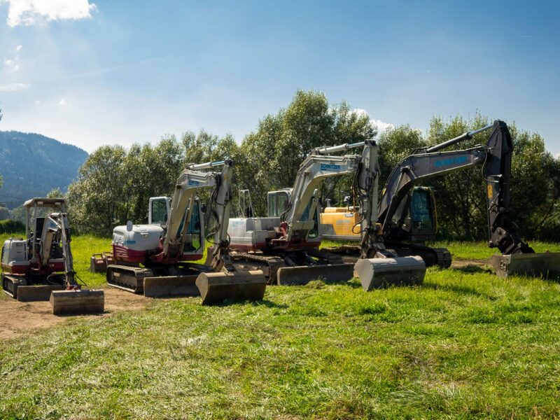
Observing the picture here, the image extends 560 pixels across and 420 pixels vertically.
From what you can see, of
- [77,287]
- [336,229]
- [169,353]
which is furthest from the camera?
[336,229]

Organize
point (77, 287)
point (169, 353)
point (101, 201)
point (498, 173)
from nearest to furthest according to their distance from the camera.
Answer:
point (169, 353), point (77, 287), point (498, 173), point (101, 201)

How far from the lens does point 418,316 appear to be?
889 cm

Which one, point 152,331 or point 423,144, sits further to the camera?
point 423,144

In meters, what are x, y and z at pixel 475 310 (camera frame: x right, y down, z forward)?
(3.26, 1.67, 9.02)

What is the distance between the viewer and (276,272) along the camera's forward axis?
15188 mm

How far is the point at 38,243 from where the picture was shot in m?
14.6

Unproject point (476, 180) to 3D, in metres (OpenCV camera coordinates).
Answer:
(11.73, -1.78, 32.38)

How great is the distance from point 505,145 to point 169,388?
12.2 metres

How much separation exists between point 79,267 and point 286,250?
8.80 m

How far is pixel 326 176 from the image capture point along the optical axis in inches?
590

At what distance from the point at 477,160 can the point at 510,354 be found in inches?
381

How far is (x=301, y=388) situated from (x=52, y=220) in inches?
399

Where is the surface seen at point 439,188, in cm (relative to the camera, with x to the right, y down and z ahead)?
(978, -131, 3312)

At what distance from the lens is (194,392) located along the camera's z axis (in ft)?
18.2

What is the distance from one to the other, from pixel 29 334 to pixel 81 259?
14.9 meters

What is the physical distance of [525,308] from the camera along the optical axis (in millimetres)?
9312

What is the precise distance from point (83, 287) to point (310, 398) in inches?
487

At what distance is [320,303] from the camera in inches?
416

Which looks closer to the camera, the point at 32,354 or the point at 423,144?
the point at 32,354

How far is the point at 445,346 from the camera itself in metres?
6.84

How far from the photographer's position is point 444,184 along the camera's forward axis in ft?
109

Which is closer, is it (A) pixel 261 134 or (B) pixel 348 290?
(B) pixel 348 290
